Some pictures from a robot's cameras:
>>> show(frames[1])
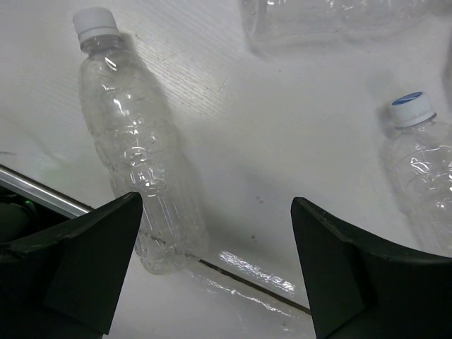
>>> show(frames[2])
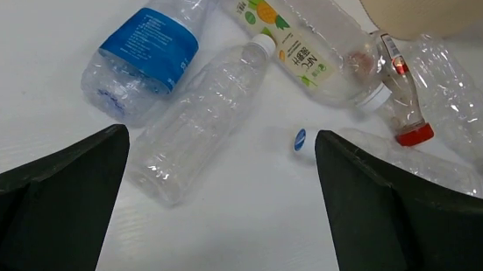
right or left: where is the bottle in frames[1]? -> left
